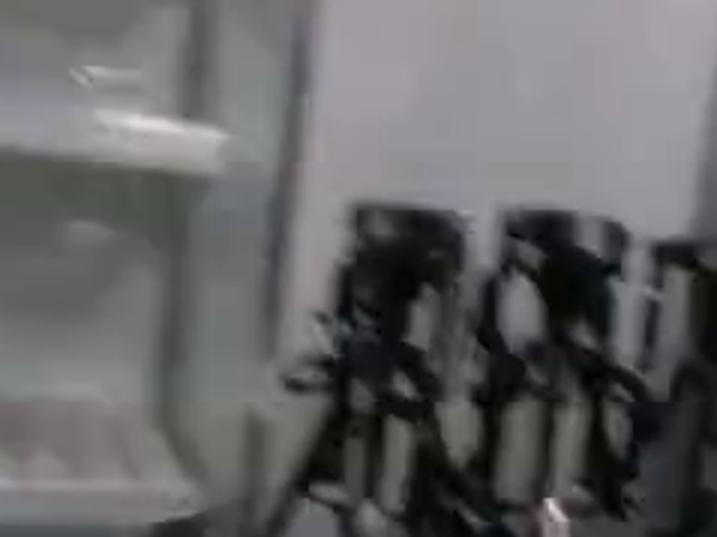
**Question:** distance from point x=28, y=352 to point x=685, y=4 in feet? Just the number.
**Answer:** 4.5

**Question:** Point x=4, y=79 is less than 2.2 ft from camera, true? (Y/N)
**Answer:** N.

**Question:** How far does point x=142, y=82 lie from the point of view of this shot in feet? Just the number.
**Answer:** 4.5

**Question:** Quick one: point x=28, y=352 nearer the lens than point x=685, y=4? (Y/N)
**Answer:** Y.

